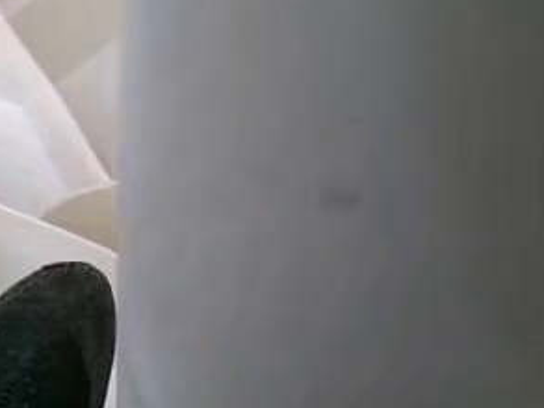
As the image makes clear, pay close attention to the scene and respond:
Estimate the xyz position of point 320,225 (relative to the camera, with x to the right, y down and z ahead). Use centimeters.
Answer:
(0.3, 0.1, 5.4)

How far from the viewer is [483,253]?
0.172 ft

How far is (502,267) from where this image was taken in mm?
53

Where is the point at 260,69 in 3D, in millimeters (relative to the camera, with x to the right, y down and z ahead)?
(-1, -9, 52)

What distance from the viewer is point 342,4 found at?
4.7 centimetres

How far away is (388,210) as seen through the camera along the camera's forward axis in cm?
5.2

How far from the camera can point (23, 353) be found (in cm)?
6.6

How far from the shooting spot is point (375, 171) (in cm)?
5.1

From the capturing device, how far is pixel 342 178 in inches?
2.04

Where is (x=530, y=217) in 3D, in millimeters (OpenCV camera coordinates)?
(17, 1, 51)

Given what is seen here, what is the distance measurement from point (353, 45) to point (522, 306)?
22 mm

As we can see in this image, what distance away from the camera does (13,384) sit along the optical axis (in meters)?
0.063

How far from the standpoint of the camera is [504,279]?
5.3cm
